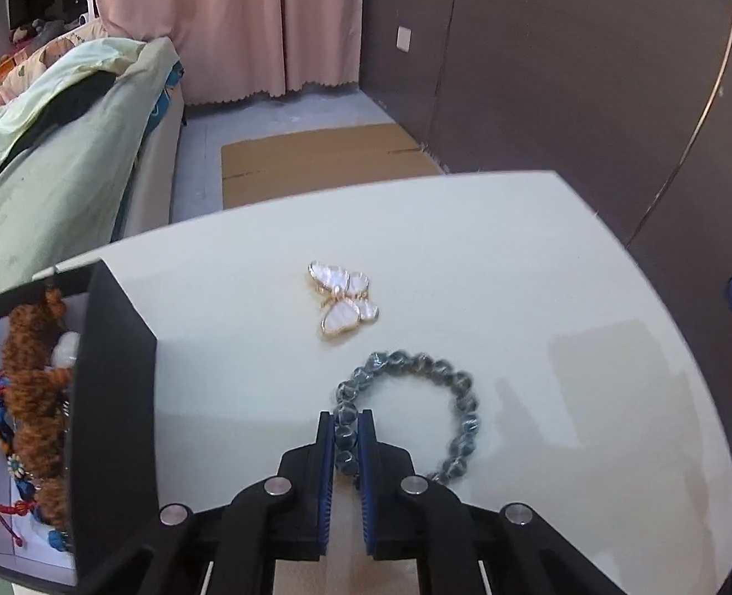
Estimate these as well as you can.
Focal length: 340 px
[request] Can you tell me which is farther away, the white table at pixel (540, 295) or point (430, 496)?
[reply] the white table at pixel (540, 295)
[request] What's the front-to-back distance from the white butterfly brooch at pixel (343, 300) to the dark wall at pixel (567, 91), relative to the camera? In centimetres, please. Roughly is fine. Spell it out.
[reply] thirty-five centimetres
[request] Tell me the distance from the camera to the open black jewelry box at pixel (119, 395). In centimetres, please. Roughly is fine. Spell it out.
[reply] ten centimetres
